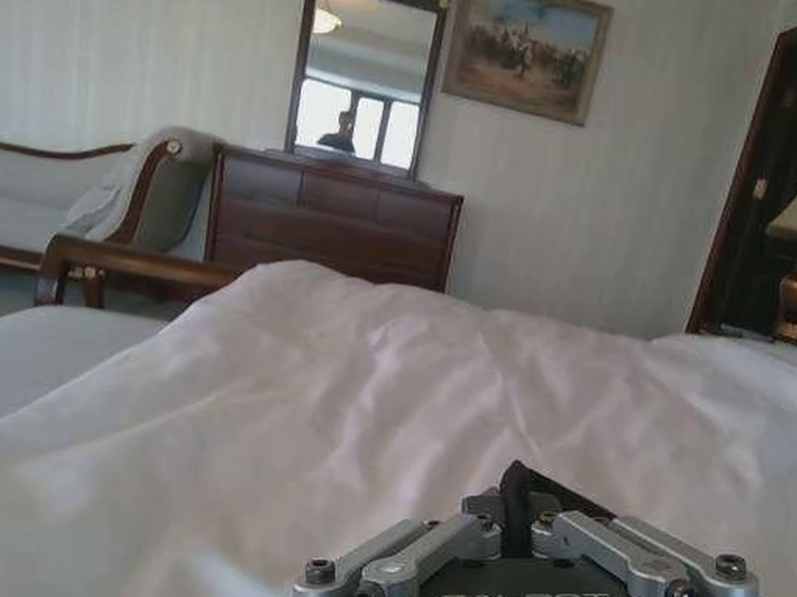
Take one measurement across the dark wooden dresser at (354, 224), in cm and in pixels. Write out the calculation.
Physical span ≈ 112.1 cm
Edges: (213, 204), (452, 238)
Span in the image = √((452 - 213)² + (238 - 204)²) = 241 px
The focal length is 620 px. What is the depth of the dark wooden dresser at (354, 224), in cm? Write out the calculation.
Distance from the camera = focal length · physical span / span in the image = 620 · 112.1 / 241 = 288.4 cm
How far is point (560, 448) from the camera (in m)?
0.705
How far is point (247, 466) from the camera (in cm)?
51.5
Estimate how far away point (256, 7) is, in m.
3.041
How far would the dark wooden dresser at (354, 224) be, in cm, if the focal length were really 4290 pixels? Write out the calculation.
Distance from the camera = focal length · physical span / span in the image = 4290 · 112.1 / 241 = 1995.5 cm
